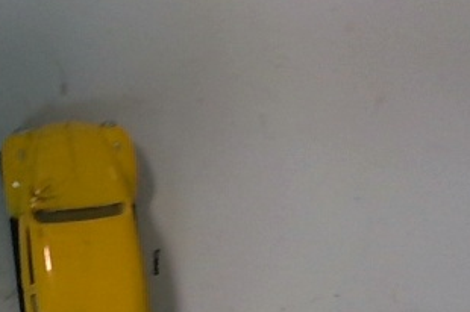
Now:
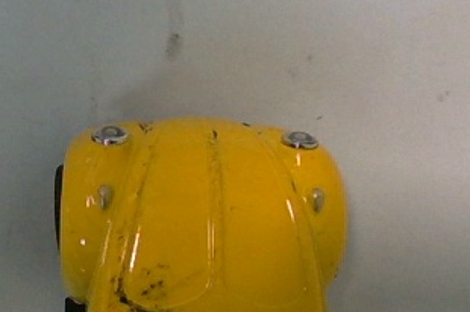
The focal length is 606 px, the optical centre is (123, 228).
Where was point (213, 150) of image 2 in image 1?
[72, 132]
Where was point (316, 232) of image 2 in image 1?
[119, 160]
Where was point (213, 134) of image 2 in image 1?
[72, 126]
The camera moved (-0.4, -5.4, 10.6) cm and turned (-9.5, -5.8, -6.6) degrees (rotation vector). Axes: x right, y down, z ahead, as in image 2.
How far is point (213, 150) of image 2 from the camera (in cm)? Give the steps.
Match in image 1: (72, 132)
Lens distortion: small
Corrected for the turn = (72, 132) rotated by (9.5, 5.8, 6.6) degrees = (150, 24)
Parallax in y = 24 − 150 = -126 px
Pixels from centre = 24 − 228 = -204 px
Depth = (focal length × move down − pixels from centre × move ahead) ÷ parallax = (606 × (-5.4) − (-204) × 10.6) ÷ (-126) = (-3272.4 − (-2162.4)) ÷ (-126) = -1110 ÷ (-126) = 8.8 cm
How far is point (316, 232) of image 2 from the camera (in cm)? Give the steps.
Match in image 1: (119, 160)
Lens distortion: small
Corrected for the turn = (119, 160) rotated by (9.5, 5.8, 6.6) degrees = (196, 58)
Parallax in y = 58 − 232 = -174 px
Pixels from centre = 58 − 228 = -170 px
Depth = (focal length × move down − pixels from centre × move ahead) ÷ parallax = (606 × (-5.4) − (-170) × 10.6) ÷ (-174) = (-3272.4 − (-1802)) ÷ (-174) = -1470.4 ÷ (-174) = 8.5 cm
